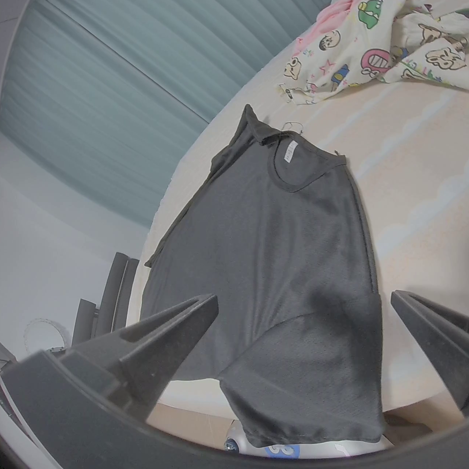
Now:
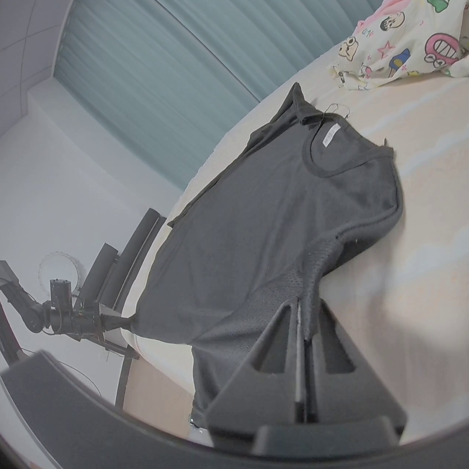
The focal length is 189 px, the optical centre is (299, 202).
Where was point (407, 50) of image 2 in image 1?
[345, 65]
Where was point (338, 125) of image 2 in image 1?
[295, 142]
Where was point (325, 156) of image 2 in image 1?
[290, 172]
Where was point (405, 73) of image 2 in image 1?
[347, 86]
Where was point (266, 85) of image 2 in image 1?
[212, 106]
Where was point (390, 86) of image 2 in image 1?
[334, 99]
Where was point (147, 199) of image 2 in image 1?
[111, 244]
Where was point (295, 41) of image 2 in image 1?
[235, 57]
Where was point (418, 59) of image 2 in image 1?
[356, 73]
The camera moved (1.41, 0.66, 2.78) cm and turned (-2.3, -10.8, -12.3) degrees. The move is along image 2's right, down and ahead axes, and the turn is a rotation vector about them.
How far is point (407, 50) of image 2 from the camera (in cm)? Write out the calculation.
Match in image 1: (345, 65)
Lens distortion: too large to triangulate
Depth ≈ 17.3 cm
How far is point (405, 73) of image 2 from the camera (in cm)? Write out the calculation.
Match in image 1: (347, 86)
Lens distortion: too large to triangulate
Depth ≈ 18.7 cm
